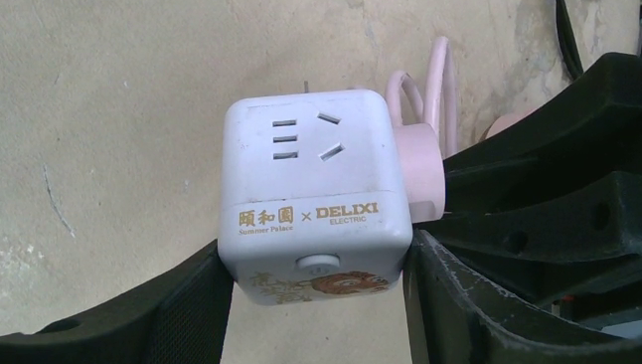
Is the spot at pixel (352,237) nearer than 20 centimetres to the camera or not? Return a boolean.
true

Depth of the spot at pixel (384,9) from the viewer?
approximately 28.2 centimetres

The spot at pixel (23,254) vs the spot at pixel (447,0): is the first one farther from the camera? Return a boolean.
false

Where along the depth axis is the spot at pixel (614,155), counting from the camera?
approximately 12.7 centimetres

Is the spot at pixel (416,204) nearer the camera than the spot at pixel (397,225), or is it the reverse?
the spot at pixel (397,225)

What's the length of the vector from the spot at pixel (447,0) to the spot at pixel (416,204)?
approximately 22.4 centimetres

